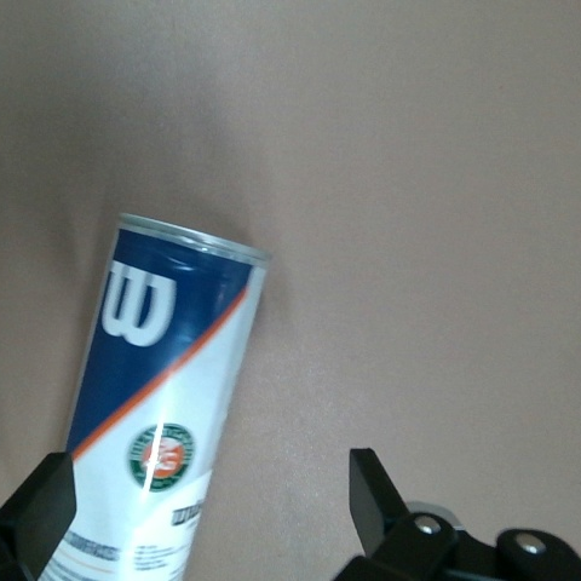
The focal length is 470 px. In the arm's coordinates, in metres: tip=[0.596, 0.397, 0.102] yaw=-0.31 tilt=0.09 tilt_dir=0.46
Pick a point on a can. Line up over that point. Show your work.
Can: pixel (170, 400)
Spot straight below the gripper: (212, 427)
Gap right in the image ≈ -0.018 m
Gap up in the image ≈ 0.015 m
Image right, in the arm's axes = (cos(yaw), sin(yaw)) = (cos(-0.31), sin(-0.31)) = (0.952, -0.305)
Image up, in the arm's axes = (-sin(yaw), cos(yaw)) = (0.305, 0.952)
Move = gap right × image right + gap up × image up = -0.018 × (0.952, -0.305) + 0.015 × (0.305, 0.952) = (-0.013, 0.020) m
New position = tip + move = (0.596, 0.397) + (-0.013, 0.020) = (0.583, 0.417) m
Distance to move = √((-0.013)² + 0.020²) = 0.024 m
Already lined up (within 0.02 m)? 0.024 ≥ 0.02, so no
